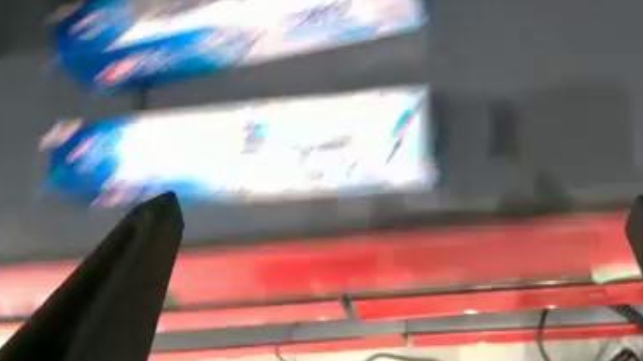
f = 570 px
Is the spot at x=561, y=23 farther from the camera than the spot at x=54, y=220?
No.
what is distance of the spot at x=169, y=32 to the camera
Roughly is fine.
~322 mm.
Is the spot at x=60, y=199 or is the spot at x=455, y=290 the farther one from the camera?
The spot at x=60, y=199.
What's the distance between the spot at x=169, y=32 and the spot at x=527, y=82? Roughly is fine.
~189 mm.
